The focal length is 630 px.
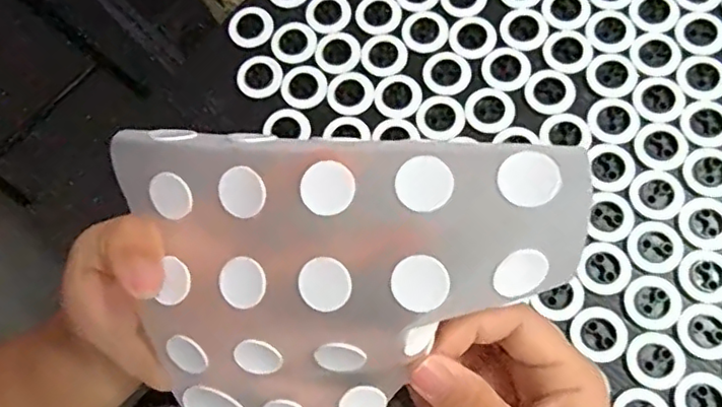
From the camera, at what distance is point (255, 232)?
0.21 m

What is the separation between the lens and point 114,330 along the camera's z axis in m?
0.24

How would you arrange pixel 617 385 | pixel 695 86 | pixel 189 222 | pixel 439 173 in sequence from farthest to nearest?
pixel 695 86 → pixel 617 385 → pixel 189 222 → pixel 439 173

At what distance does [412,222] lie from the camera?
0.646ft

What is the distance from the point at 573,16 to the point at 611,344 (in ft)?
0.64

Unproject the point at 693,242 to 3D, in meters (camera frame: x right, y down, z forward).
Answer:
(0.178, 0.021, 0.350)

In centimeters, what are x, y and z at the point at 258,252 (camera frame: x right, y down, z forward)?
(-3.5, 1.7, 21.3)

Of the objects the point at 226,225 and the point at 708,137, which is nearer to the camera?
the point at 226,225

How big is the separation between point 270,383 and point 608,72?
27.2 centimetres

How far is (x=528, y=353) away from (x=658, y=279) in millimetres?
145

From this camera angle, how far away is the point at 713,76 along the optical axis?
37.5cm

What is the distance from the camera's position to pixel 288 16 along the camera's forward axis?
0.40 m

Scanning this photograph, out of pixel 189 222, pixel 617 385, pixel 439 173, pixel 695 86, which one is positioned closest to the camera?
pixel 439 173

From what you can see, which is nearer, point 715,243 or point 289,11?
point 715,243

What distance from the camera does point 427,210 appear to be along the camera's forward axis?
0.644 feet

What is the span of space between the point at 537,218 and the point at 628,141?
0.677 feet

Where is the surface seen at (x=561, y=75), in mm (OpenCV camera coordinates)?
(118, -76, 380)

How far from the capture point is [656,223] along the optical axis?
1.159ft

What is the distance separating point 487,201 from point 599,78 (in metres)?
0.22

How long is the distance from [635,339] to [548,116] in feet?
0.43

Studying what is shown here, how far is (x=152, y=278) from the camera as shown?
0.688ft

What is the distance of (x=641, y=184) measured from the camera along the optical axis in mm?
360

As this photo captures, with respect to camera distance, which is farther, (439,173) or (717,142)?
(717,142)
